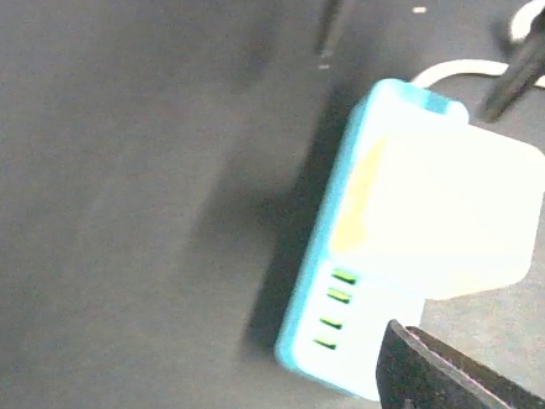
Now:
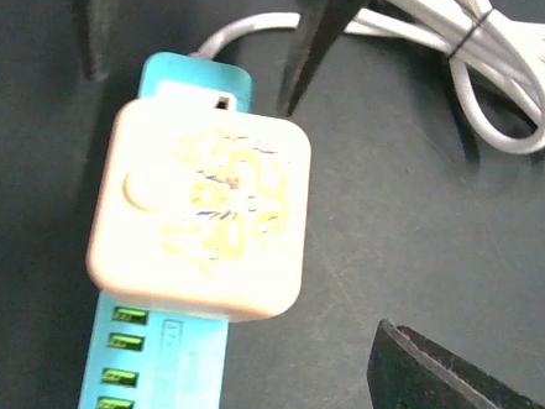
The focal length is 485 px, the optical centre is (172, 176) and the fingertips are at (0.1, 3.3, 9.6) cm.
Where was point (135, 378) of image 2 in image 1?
[340, 324]
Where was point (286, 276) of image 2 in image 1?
[517, 256]
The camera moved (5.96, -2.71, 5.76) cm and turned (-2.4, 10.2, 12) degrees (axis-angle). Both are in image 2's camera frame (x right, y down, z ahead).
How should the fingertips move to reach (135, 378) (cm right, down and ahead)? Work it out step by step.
Match in image 1: (340, 324)
Lens distortion: small
With the camera's turn undone = (340, 324) rotated by (2.4, -10.2, -12) degrees = (270, 269)
Disparity in x = 270 - 135 = 135 px
Pixels from centre = 270 - 172 = 98 px
Depth = (focal length * move right - pixels from centre * move ahead) / disparity = (485 * 5.96 - 98 * 5.76) / 135 = (2890.6 - 564.48) / 135 = 2326.12 / 135 = 17.2 cm
Right of the camera = (x - centre x) * depth / focal length = (135 - 172) * 17.2 / 485 = -1.3 cm
Down from the camera = (y - centre y) * depth / focal length = (378 - 176) * 17.2 / 485 = 7.2 cm
From the fingertips = (right, down, depth) - fingertips = (-1.3, 7.2, 17.2) - (0.1, 3.3, 9.6) = (-1.4, 3.9, 7.6) cm
Would the fingertips close on that exact spot? no
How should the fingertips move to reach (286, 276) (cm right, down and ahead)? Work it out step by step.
Match in image 1: (517, 256)
Lens distortion: small
With the camera's turn undone = (517, 256) rotated by (2.4, -10.2, -12) degrees = (406, 171)
Disparity in x = 406 - 286 = 120 px
Pixels from centre = 406 - 172 = 234 px
Depth = (focal length * move right - pixels from centre * move ahead) / disparity = (485 * 5.96 - 234 * 5.76) / 120 = (2890.6 - 1347.84) / 120 = 1542.76 / 120 = 12.9 cm
Right of the camera = (x - centre x) * depth / focal length = (286 - 172) * 12.9 / 485 = 3.0 cm
Down from the camera = (y - centre y) * depth / focal length = (276 - 176) * 12.9 / 485 = 2.7 cm
From the fingertips = (right, down, depth) - fingertips = (3.0, 2.7, 12.9) - (0.1, 3.3, 9.6) = (2.9, -0.6, 3.3) cm
Would the fingertips close on that exact spot? no
